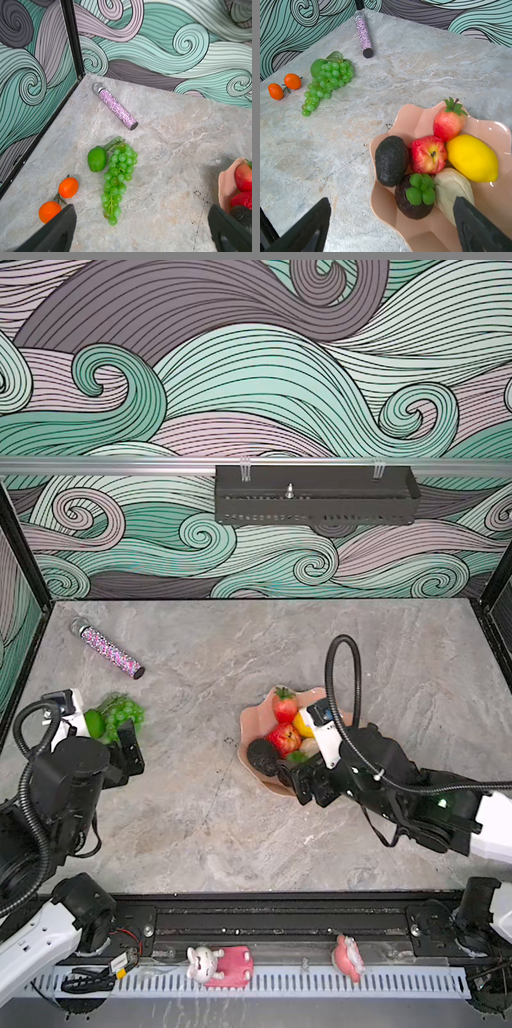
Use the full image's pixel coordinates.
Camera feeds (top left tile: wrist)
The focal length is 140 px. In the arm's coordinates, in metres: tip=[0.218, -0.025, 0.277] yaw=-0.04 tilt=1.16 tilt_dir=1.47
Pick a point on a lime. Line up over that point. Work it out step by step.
Lime: at (96, 161)
Where the gripper would land: (122, 240)
Offset right in the picture ≈ -0.078 m
Offset up in the picture ≈ 0.148 m
Picture right, in the arm's axes = (cos(yaw), sin(yaw)) = (cos(-0.04), sin(-0.04)) = (0.999, -0.040)
Picture up, in the arm's axes = (-sin(yaw), cos(yaw)) = (0.040, 0.999)
Move = offset right × picture right + offset up × picture up = -0.078 × (0.999, -0.040) + 0.148 × (0.040, 0.999) = (-0.072, 0.151) m
New position = tip + move = (0.218, -0.025) + (-0.072, 0.151) = (0.146, 0.126) m
Distance to move = √((-0.072)² + 0.151²) = 0.167 m
Lined up before the move (within 0.02 m)? 0.167 ≥ 0.02, so no
